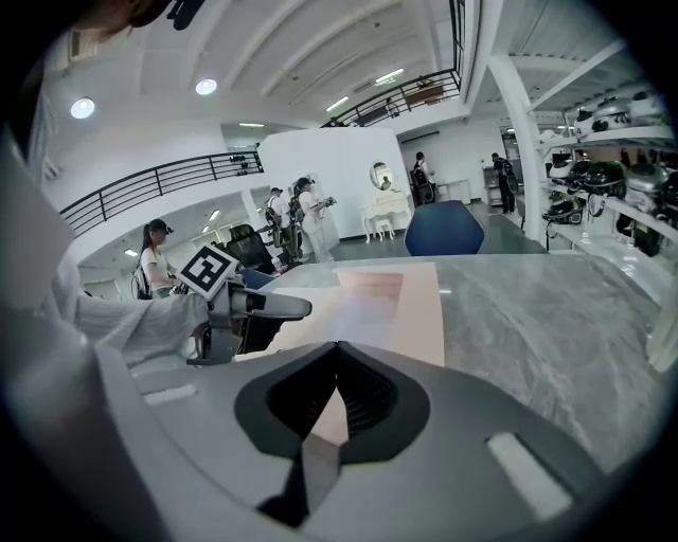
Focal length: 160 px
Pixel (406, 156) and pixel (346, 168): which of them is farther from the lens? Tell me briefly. Pixel (406, 156) lies farther out.
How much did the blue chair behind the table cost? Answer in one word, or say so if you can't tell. Unknown
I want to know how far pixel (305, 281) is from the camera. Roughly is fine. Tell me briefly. Looks like 0.6 m.
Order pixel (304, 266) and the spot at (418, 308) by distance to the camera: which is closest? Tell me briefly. That's the spot at (418, 308).
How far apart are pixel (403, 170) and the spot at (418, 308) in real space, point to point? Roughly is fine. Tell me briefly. Straight line: 3.2 m.
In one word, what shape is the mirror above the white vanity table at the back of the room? Oval
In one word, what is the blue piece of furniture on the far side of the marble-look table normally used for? Sitting
